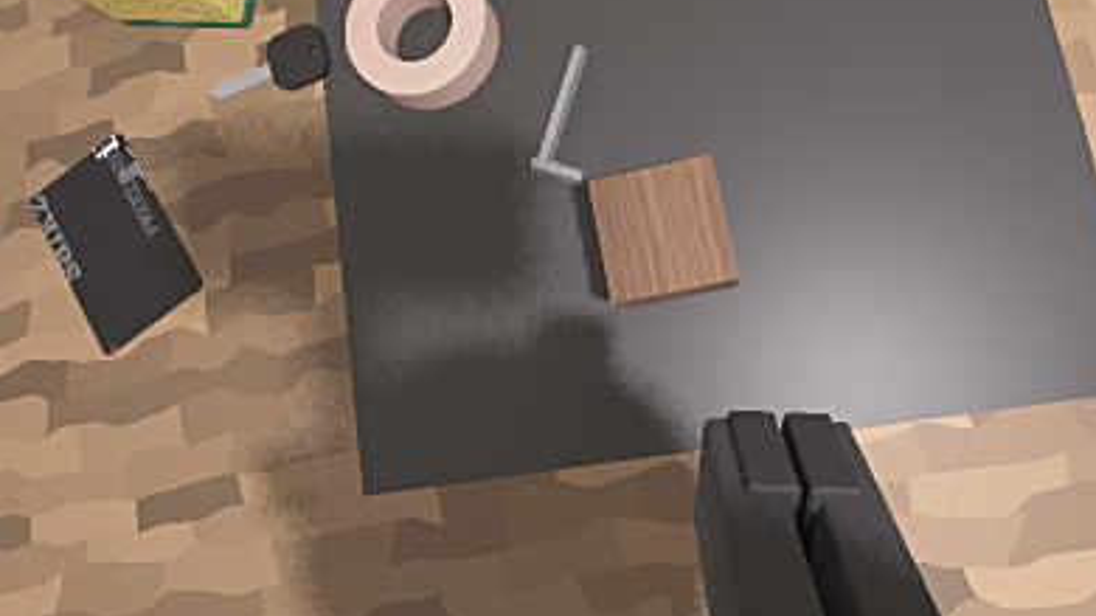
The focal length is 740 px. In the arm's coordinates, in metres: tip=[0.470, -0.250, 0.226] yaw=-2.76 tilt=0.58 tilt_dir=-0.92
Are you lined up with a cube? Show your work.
Cube: at (664, 232)
Going straight down, the gripper lands at: (735, 389)
Offset right in the picture ~ -0.024 m
Offset up in the picture ~ 0.051 m
Picture right, in the arm's axes = (cos(yaw), sin(yaw)) = (cos(-2.76), sin(-2.76)) = (-0.928, -0.372)
Picture up, in the arm's axes = (-sin(yaw), cos(yaw)) = (0.372, -0.928)
Move = offset right * picture right + offset up * picture up = -0.024 * (-0.928, -0.372) + 0.051 * (0.372, -0.928) = (0.041, -0.038) m
Goal = tip + move = (0.470, -0.250) + (0.041, -0.038) = (0.511, -0.288) m
Distance to move = sqrt(0.041**2 + (-0.038)**2) = 0.056 m
Lined up (within 0.02 m)? 0.056 >= 0.02, so no
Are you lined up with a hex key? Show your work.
Hex key: at (557, 125)
Going straight down, the gripper lands at: (735, 389)
Offset right in the picture ~ -0.068 m
Offset up in the picture ~ 0.098 m
Picture right, in the arm's axes = (cos(yaw), sin(yaw)) = (cos(-2.76), sin(-2.76)) = (-0.928, -0.372)
Picture up, in the arm's axes = (-sin(yaw), cos(yaw)) = (0.372, -0.928)
Move = offset right * picture right + offset up * picture up = -0.068 * (-0.928, -0.372) + 0.098 * (0.372, -0.928) = (0.100, -0.066) m
Goal = tip + move = (0.470, -0.250) + (0.100, -0.066) = (0.570, -0.316) m
Distance to move = sqrt(0.100**2 + (-0.066)**2) = 0.120 m
Lined up (within 0.02 m)? 0.120 >= 0.02, so no
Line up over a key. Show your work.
Key: at (285, 63)
Going straight down, the gripper lands at: (735, 389)
Offset right in the picture ~ -0.191 m
Offset up in the picture ~ 0.129 m
Picture right, in the arm's axes = (cos(yaw), sin(yaw)) = (cos(-2.76), sin(-2.76)) = (-0.928, -0.372)
Picture up, in the arm's axes = (-sin(yaw), cos(yaw)) = (0.372, -0.928)
Move = offset right * picture right + offset up * picture up = -0.191 * (-0.928, -0.372) + 0.129 * (0.372, -0.928) = (0.225, -0.049) m
Goal = tip + move = (0.470, -0.250) + (0.225, -0.049) = (0.695, -0.299) m
Distance to move = sqrt(0.225**2 + (-0.049)**2) = 0.230 m
Lined up to begin with (within 0.02 m)? 0.230 >= 0.02, so no
